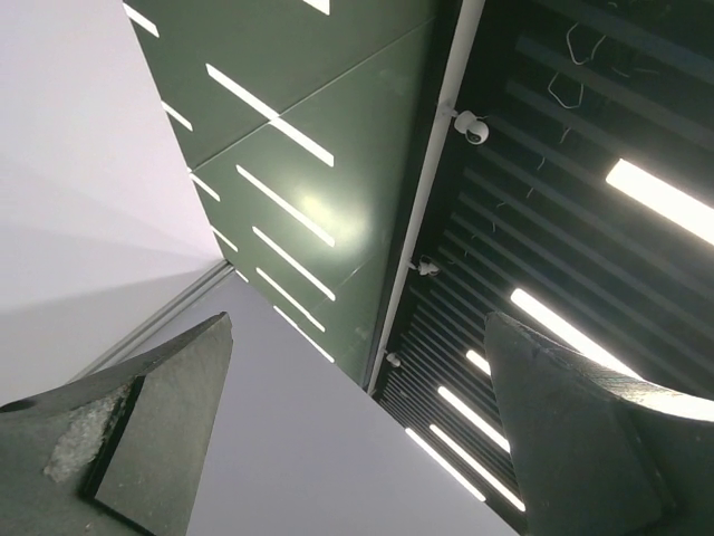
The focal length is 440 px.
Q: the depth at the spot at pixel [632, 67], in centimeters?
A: 109.6 centimeters
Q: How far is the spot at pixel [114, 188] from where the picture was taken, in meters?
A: 0.685 meters
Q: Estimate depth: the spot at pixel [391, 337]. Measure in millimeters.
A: 3331 millimeters
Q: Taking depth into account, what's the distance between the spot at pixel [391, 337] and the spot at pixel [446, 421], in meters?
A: 0.892 meters
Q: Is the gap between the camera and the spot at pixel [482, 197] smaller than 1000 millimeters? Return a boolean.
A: false
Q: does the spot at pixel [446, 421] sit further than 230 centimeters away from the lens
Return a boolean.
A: true
